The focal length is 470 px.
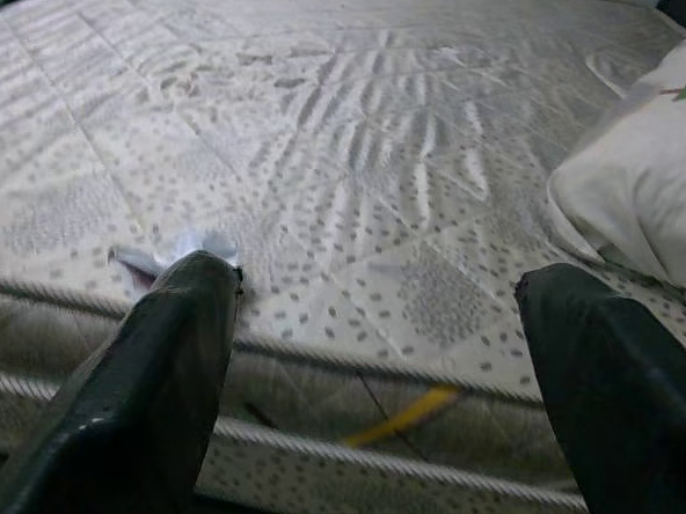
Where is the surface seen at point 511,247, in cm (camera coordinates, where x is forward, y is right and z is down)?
(42.5, 15.1, -0.9)

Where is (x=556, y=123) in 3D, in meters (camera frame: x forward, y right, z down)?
(0.650, 0.293, -0.183)

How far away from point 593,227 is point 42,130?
0.527 m

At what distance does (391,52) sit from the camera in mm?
764

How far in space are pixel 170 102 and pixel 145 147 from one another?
0.104 m

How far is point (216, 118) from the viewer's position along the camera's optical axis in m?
0.532

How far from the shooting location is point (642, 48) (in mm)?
991

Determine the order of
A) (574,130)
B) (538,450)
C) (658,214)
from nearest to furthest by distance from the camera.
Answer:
(538,450) < (658,214) < (574,130)

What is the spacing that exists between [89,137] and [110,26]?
33.1 cm

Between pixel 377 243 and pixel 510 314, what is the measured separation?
0.120 m

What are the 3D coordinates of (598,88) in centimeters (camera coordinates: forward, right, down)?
(78.0, 42.1, -27.8)

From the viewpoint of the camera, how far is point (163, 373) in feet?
0.203

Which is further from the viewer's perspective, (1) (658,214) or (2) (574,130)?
(2) (574,130)

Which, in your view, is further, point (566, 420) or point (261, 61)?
point (261, 61)

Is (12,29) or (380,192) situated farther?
(12,29)

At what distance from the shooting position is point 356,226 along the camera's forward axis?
41.7 centimetres

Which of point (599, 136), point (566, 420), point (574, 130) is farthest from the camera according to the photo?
point (574, 130)

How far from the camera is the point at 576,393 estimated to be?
7.8 centimetres

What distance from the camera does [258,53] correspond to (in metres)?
0.689

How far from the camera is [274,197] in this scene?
1.426 ft

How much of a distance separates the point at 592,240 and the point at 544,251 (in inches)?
1.58

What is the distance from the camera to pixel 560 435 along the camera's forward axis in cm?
8.5

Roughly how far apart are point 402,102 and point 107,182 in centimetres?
38.1
